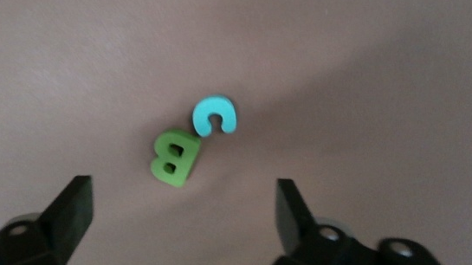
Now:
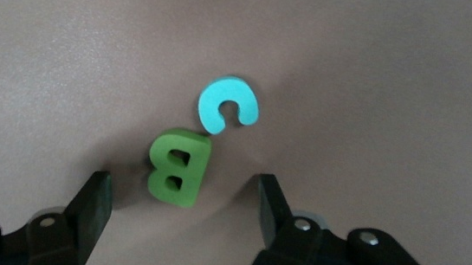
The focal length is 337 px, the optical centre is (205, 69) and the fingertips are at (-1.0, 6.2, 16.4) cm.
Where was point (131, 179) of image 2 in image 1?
[140, 160]
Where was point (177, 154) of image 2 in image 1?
[174, 148]
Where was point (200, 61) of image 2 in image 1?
[199, 81]
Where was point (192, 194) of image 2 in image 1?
[183, 178]
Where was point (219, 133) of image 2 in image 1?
[207, 136]
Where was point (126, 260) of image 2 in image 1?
[129, 219]
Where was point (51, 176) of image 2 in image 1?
[83, 152]
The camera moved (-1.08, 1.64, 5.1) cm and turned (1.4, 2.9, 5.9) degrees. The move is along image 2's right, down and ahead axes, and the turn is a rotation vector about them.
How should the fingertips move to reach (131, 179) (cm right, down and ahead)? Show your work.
In image 1: (140, 160)
Lens distortion: small
Without the rotation = (140, 160) rotated by (-1.4, -2.9, -5.9) degrees = (132, 177)
Shift in y = 177 − 179 = -2 px, too small to triangulate
Estimated depth ≈ 15.3 cm
Right of the camera = (x − centre x) × depth / focal length = (131 − 205) × 15.3 / 337 = -3.4 cm
Down from the camera = (y − centre y) × depth / focal length = (179 − 69) × 15.3 / 337 = 5.0 cm
From the fingertips = (right, down, depth) − fingertips = (-3.4, 5.0, 15.3) − (-1.0, 6.2, 16.4) = (-2.4, -1.2, -1.1) cm
Between the fingers? maybe
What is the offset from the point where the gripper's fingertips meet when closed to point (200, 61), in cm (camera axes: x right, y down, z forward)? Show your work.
In image 1: (199, 81)
Lens distortion: small
Without the rotation = (199, 81) rotated by (-1.4, -2.9, -5.9) degrees = (184, 91)
Shift in y = 91 − 61 = 30 px
Pixels from centre = 91 − 69 = 22 px
Depth = (focal length × move down − pixels from centre × move ahead) / shift = (337 × 1.64 − 22 × 5.1) / 30 = (552.68 − 112.2) / 30 = 440.48 / 30 = 14.7 cm
Right of the camera = (x − centre x) × depth / focal length = (200 − 205) × 14.7 / 337 = -0.2 cm
Down from the camera = (y − centre y) × depth / focal length = (61 − 69) × 14.7 / 337 = -0.3 cm
From the fingertips = (right, down, depth) − fingertips = (-0.2, -0.3, 14.7) − (-1.0, 6.2, 16.4) = (0.8, -6.5, -1.7) cm
Between the fingers? no
